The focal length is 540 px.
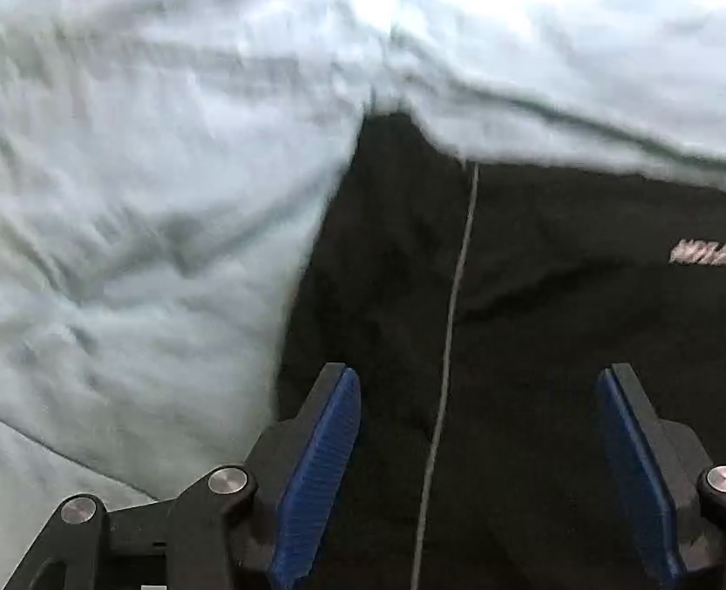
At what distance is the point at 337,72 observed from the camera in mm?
401

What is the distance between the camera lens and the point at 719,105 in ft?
1.196

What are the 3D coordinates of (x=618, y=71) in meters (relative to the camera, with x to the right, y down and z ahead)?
(0.205, -0.183, 0.383)

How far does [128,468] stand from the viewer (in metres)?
0.318

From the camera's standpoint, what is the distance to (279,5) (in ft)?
1.430

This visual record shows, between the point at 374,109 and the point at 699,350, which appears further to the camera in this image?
the point at 374,109

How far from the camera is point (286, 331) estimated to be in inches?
12.47

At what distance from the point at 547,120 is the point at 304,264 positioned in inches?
8.16

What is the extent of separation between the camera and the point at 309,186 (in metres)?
0.366

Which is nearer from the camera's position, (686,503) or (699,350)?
(686,503)

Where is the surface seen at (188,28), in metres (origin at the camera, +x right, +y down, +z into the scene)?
(-0.172, -0.233, 0.440)

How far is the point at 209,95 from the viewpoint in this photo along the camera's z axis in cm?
40.6

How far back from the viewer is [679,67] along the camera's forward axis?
381 mm

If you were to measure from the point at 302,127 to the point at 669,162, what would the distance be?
27.8 cm

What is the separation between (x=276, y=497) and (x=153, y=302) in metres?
0.303

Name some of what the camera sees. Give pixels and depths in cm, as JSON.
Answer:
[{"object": "black garment", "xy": [546, 409], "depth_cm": 25.1}, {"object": "pale green quilt", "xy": [145, 30], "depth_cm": 44.8}]

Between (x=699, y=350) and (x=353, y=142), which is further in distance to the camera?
(x=353, y=142)

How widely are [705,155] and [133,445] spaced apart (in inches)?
18.25
